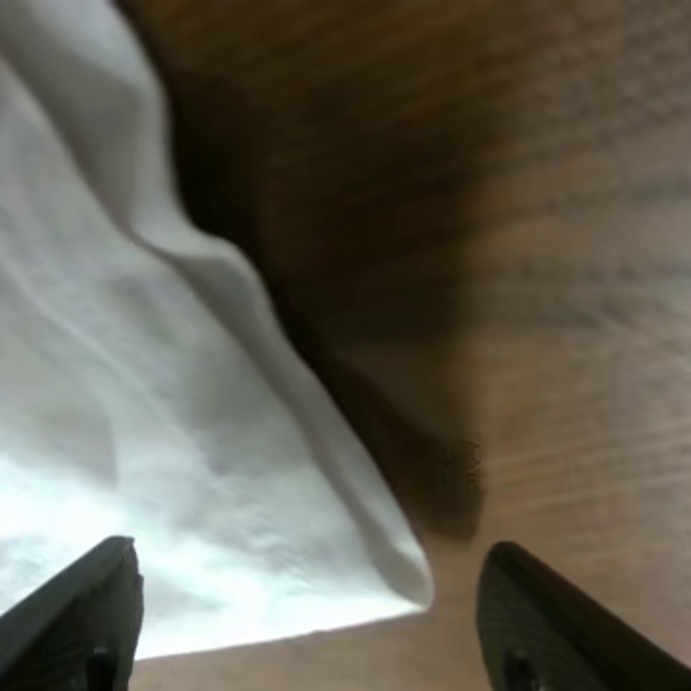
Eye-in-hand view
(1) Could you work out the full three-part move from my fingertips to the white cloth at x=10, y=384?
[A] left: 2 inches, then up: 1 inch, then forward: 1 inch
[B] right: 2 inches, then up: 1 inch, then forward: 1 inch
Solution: A
